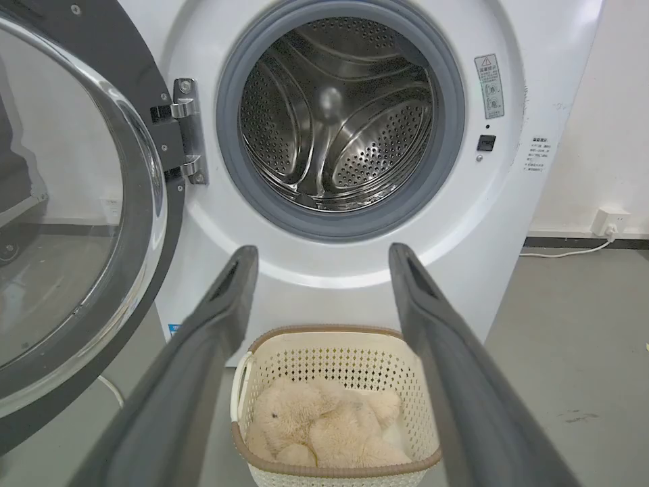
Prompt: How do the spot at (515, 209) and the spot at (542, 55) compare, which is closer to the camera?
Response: The spot at (542, 55).

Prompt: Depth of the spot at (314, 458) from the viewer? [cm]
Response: About 46.8 cm.

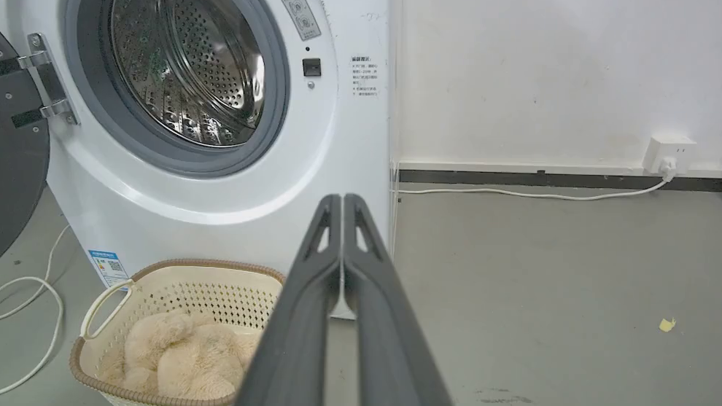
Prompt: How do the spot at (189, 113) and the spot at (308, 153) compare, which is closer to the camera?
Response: The spot at (308, 153).

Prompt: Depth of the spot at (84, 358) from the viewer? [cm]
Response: About 48.6 cm.

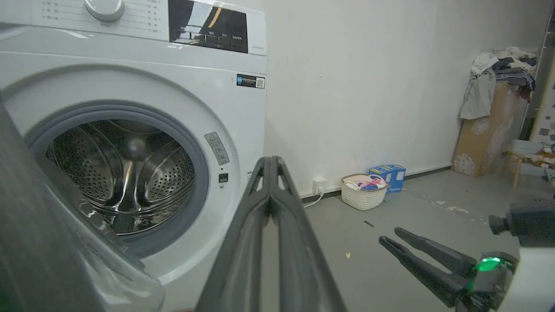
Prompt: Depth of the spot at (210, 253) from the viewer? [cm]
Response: About 50.3 cm.

